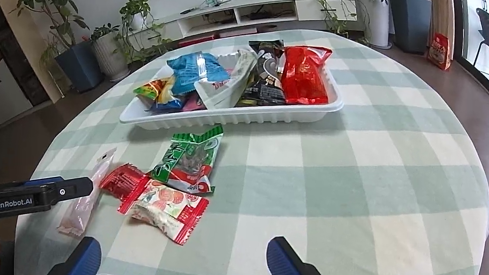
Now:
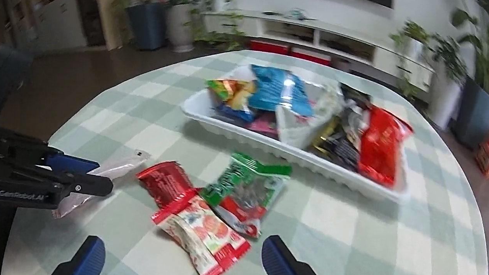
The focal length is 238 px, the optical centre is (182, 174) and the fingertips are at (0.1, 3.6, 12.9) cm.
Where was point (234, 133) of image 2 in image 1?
[167, 120]
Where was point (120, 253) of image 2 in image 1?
[104, 252]
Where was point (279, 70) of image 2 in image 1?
[190, 54]
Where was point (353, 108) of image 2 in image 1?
[265, 56]
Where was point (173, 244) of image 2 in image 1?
[144, 226]
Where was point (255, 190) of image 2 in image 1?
[198, 157]
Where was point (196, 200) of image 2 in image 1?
[150, 182]
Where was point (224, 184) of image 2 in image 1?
[168, 161]
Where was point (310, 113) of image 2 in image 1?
[227, 77]
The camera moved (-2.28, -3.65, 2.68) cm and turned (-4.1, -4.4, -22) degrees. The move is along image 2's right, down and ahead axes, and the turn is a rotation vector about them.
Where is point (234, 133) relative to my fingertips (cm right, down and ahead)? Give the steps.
Match in image 1: (167, 120)
Lens distortion: small
With the camera's turn undone = (167, 120) rotated by (4.1, 4.4, 22) degrees = (210, 104)
Disparity in y = 104 − 133 = -29 px
Pixels from centre = 104 − 174 = -70 px
Depth = (focal length × move down − pixels from centre × move ahead) ÷ disparity = (238 × (-3.65) − (-70) × 2.68) ÷ (-29) = (-868.7 − (-187.6)) ÷ (-29) = -681.1 ÷ (-29) = 23.5 cm
Right of the camera ≈ 5.3 cm
Down from the camera ≈ -4.2 cm
Offset = (right, down, depth) − fingertips = (5.3, -4.2, 23.5) − (0.1, 3.6, 12.9) = (5.2, -7.8, 10.6) cm
Between the fingers? no
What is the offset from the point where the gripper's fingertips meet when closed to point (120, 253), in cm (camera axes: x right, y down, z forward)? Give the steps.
Match in image 1: (104, 252)
Lens distortion: small
With the camera's turn undone = (104, 252) rotated by (4.1, 4.4, 22) degrees = (105, 202)
Disparity in y = 202 − 253 = -51 px
Pixels from centre = 202 − 174 = 28 px
Depth = (focal length × move down − pixels from centre × move ahead) ÷ disparity = (238 × (-3.65) − 28 × 2.68) ÷ (-51) = (-868.7 − 75.04) ÷ (-51) = -943.74 ÷ (-51) = 18.5 cm
Right of the camera ≈ -5.1 cm
Down from the camera ≈ 6.5 cm
Offset = (right, down, depth) − fingertips = (-5.1, 6.5, 18.5) − (0.1, 3.6, 12.9) = (-5.2, 2.9, 5.6) cm
Between the fingers? no
